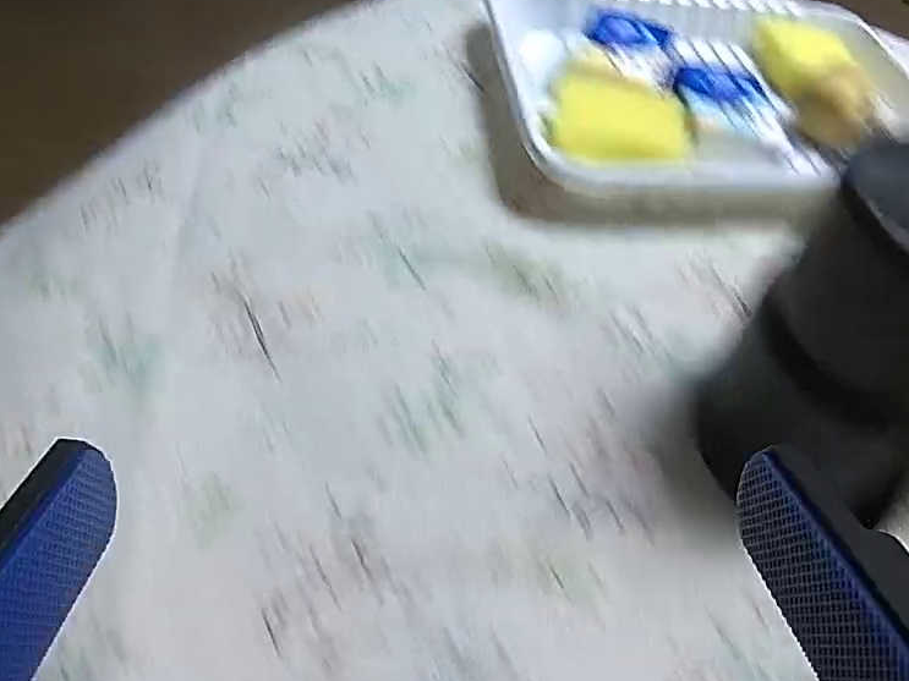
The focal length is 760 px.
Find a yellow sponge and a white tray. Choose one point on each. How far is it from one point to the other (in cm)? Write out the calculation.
Yellow sponge: at (609, 124), depth ≈ 34.9 cm
White tray: at (541, 7), depth ≈ 45.8 cm
Offset in the image plane ≈ 9.2 cm
Depth offset = 45.8 - 34.9 = 10.9 cm
Distance = √(offset in the image plane² + depth offset²) = √(9.2² + 10.9²) = 14.3 cm
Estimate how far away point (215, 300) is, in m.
0.294
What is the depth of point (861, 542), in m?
0.079
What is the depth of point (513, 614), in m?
0.205
